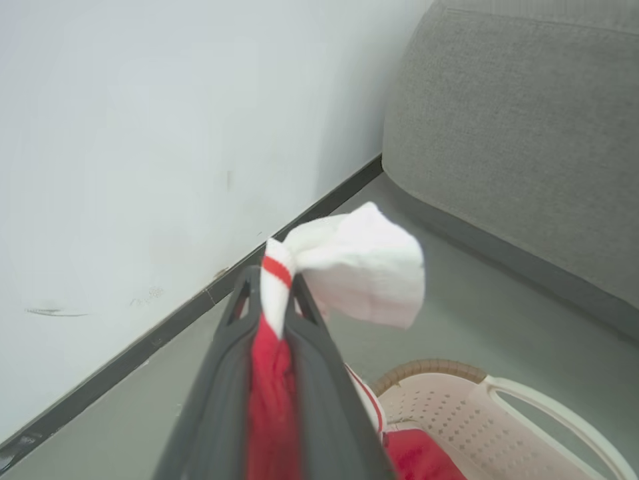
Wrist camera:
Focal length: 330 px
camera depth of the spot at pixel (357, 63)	450 mm
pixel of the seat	(550, 133)
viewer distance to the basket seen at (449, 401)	297 mm
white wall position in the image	(50, 167)
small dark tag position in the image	not in frame
